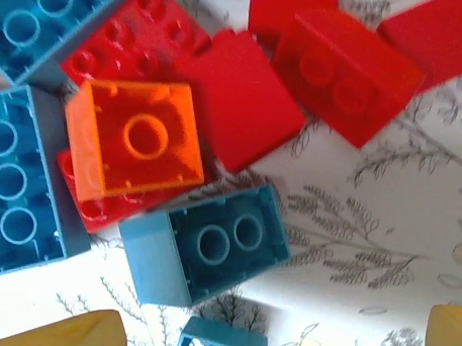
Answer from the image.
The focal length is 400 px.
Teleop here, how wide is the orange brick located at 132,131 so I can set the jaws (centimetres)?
3.9 cm
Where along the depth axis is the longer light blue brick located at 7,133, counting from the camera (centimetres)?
14.5 cm
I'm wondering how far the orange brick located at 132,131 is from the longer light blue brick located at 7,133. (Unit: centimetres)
6.4 cm
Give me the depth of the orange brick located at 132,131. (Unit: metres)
0.116 m
